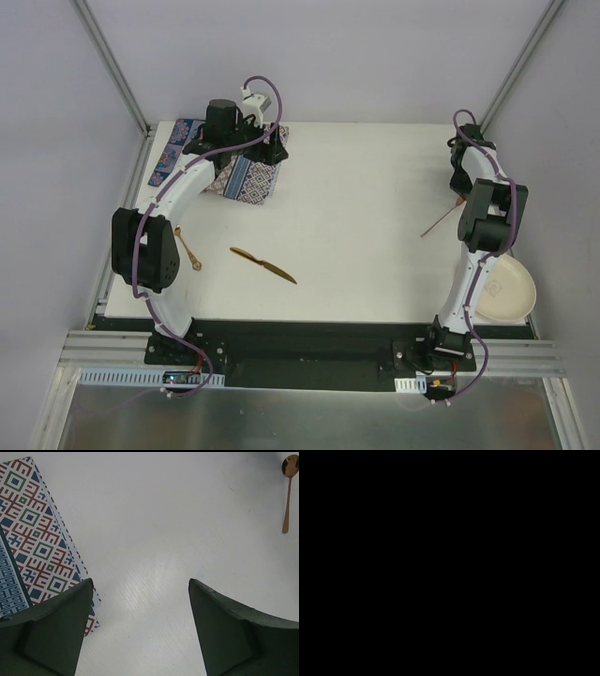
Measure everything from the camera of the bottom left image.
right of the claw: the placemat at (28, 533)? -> no
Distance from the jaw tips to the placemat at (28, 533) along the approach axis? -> about 15.4 centimetres
